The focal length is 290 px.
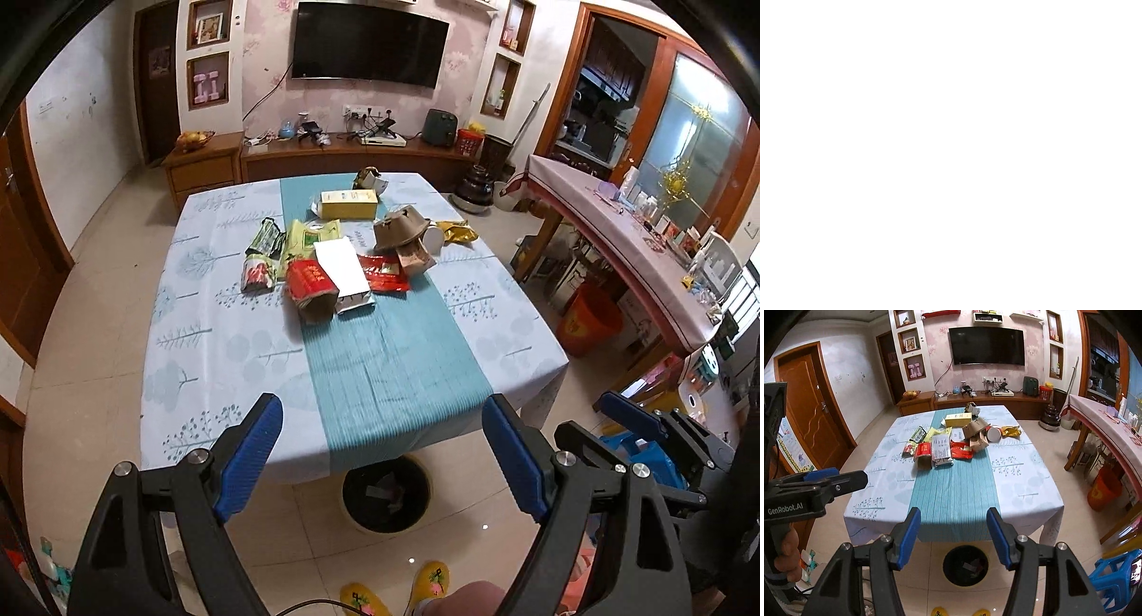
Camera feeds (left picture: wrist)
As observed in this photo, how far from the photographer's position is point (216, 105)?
4.213 ft

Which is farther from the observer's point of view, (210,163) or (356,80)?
(356,80)

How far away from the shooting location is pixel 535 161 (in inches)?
41.82

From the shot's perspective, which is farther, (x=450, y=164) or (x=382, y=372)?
(x=450, y=164)

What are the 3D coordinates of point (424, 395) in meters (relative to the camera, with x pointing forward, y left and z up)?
(0.352, -0.057, -0.093)

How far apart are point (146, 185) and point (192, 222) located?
240.0 cm

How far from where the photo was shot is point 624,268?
774 millimetres

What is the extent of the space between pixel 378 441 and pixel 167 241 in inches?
71.27

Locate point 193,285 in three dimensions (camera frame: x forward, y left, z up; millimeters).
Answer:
(404, 301, 57)

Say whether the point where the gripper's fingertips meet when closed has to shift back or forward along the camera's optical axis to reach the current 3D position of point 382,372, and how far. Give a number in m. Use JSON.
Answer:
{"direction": "forward", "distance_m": 0.234}

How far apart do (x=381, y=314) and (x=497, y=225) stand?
1.922 m

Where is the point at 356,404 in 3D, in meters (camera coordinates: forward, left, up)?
(0.332, 0.025, -0.099)

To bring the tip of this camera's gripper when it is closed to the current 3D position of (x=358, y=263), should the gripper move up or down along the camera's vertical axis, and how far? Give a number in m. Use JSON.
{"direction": "up", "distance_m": 0.122}

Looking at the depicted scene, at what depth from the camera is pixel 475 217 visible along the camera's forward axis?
1.979 meters

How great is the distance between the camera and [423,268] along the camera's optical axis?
450 millimetres

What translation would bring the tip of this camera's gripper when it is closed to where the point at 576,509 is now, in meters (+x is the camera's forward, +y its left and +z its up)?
(-0.079, -0.052, -0.015)

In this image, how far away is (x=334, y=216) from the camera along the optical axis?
0.554 metres

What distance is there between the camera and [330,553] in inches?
26.04

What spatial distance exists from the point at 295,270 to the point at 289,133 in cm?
184.3

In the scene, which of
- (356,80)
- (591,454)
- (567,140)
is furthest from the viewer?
(567,140)

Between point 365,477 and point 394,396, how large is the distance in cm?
58.5

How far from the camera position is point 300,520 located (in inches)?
28.26

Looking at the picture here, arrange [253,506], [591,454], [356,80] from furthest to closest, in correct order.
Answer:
[356,80]
[253,506]
[591,454]

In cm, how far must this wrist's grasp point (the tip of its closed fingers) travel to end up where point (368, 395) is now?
21.9

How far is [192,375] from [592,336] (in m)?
1.501

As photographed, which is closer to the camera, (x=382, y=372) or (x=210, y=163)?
(x=382, y=372)

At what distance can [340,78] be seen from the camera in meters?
1.467
